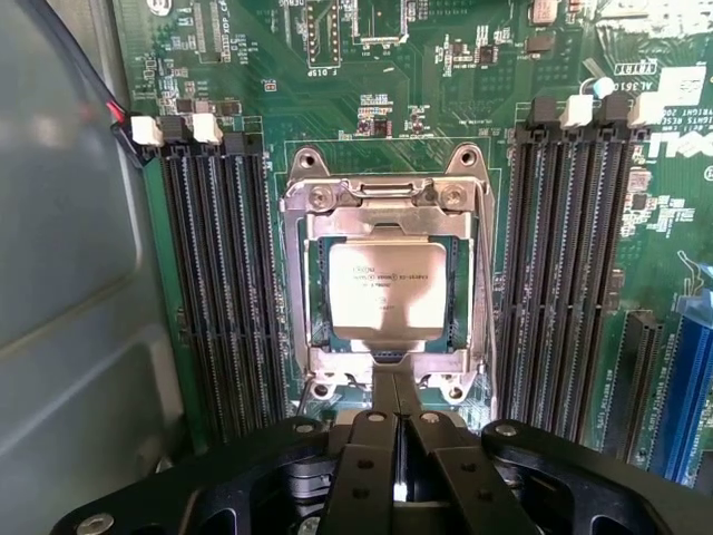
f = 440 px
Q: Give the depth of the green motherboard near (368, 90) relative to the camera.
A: 14.9 cm
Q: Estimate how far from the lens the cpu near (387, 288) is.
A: 16.3 cm
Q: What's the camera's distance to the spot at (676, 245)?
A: 15.8 cm
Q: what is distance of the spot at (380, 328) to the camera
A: 16.9 cm
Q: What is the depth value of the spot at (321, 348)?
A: 17.5 cm
